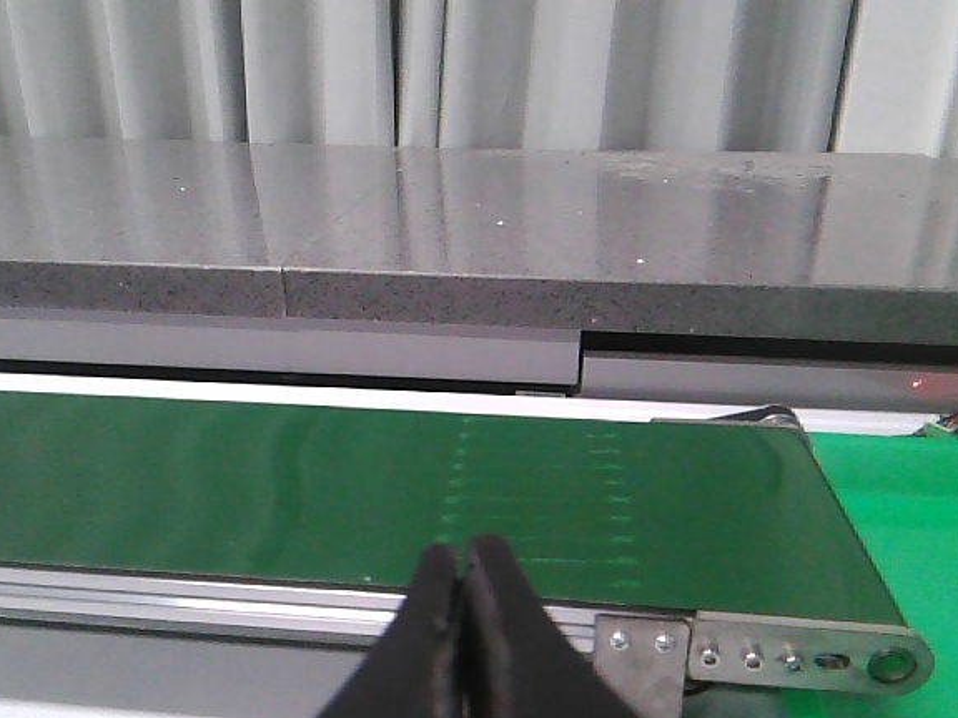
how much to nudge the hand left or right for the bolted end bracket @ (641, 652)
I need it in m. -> That's 0.063 metres right.
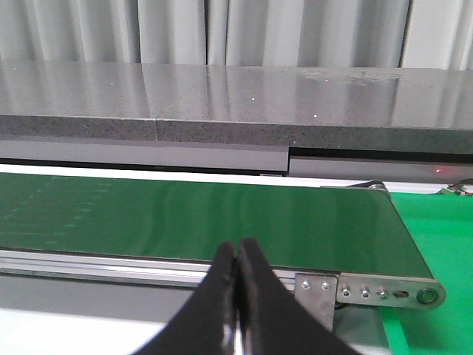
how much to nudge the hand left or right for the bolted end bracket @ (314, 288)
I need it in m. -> That's 0.062 metres right.
